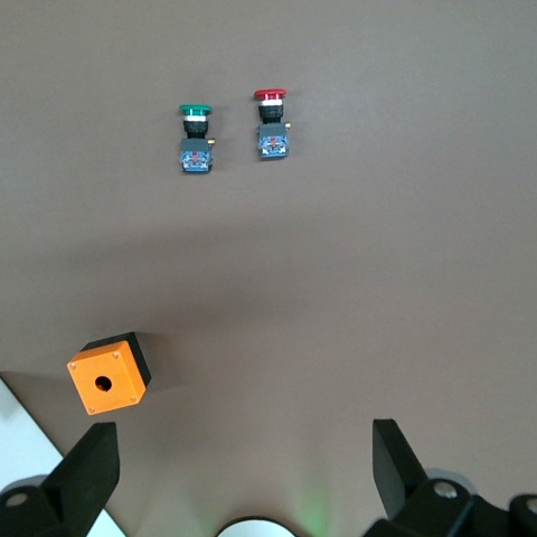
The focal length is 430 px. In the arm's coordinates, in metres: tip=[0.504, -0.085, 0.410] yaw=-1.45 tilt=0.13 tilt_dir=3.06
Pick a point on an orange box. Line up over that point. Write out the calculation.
Orange box: pixel (109, 371)
Spot straight below the gripper: (270, 239)
Offset right in the image ≈ -0.208 m
Offset up in the image ≈ -0.158 m
Image right, in the arm's axes = (cos(yaw), sin(yaw)) = (cos(-1.45), sin(-1.45)) = (0.121, -0.993)
Image up, in the arm's axes = (-sin(yaw), cos(yaw)) = (0.993, 0.121)
Move = offset right × image right + offset up × image up = -0.208 × (0.121, -0.993) + (-0.158) × (0.993, 0.121) = (-0.182, 0.187) m
Goal = tip + move = (0.504, -0.085) + (-0.182, 0.187) = (0.322, 0.102) m
Length of the move = √((-0.182)² + 0.187²) = 0.261 m
Lined up before the move (within 0.02 m)? 0.261 ≥ 0.02, so no
